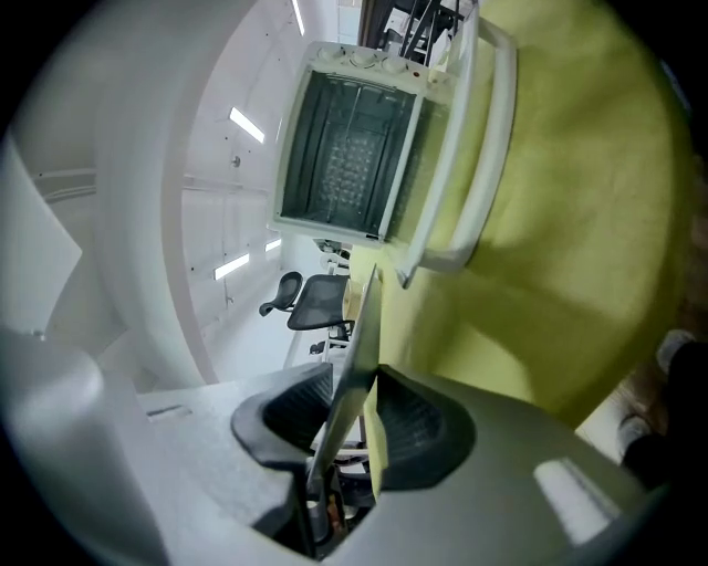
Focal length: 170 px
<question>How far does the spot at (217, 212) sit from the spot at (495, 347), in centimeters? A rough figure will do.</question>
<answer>My estimate is 399 centimeters.</answer>
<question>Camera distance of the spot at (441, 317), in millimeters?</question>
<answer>The depth is 161 millimeters.</answer>
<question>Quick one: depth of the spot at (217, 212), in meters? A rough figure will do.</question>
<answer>Somewhere near 2.56 meters.</answer>
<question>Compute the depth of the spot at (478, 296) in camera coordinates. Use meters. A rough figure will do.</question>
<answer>Close to 0.12 meters.</answer>
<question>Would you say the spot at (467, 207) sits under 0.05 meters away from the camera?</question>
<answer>No.</answer>
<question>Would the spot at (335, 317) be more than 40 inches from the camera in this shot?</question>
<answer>No.</answer>
